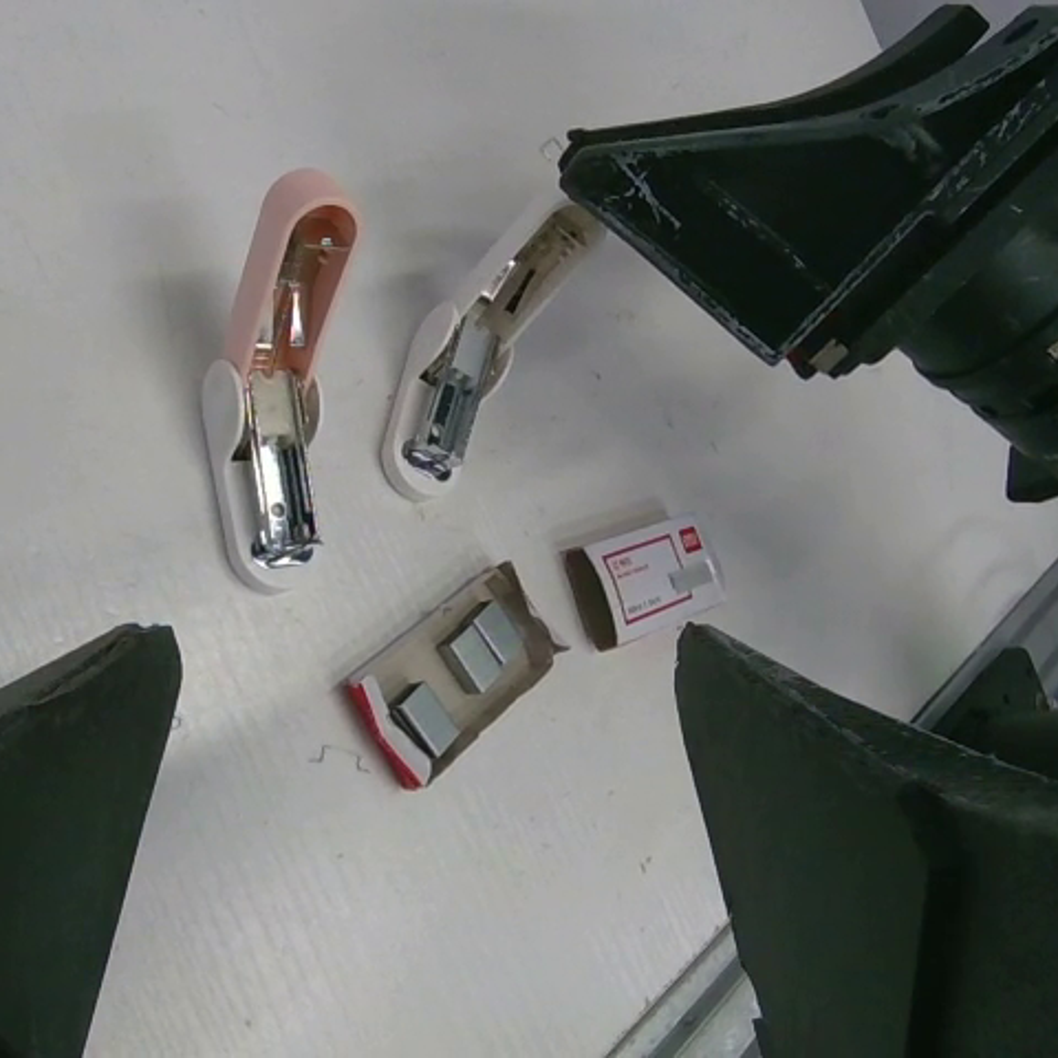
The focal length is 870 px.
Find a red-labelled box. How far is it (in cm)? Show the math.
Pixel: (651, 578)
Endpoints: (628, 530), (661, 628)
Apparent span = sqrt((661 - 628)^2 + (628 - 530)^2) = 103 px
Physical span: about 3.9 cm
Depth = focal length * physical span / apparent span = 870 * 3.9 / 103 = 32.9 cm
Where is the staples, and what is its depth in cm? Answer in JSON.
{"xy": [481, 642], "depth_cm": 28.1}
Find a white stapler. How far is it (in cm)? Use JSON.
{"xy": [463, 375], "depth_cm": 28.9}
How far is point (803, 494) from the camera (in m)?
0.422
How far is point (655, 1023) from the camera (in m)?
0.296
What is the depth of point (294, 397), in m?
0.248
